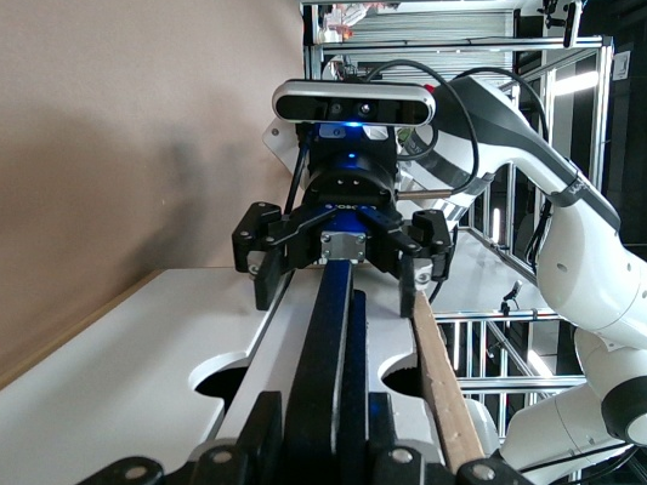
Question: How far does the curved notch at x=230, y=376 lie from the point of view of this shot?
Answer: 22.3cm

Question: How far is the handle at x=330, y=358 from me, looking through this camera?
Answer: 15.3cm

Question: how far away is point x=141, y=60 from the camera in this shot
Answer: 37.2cm

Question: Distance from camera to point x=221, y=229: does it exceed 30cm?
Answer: yep

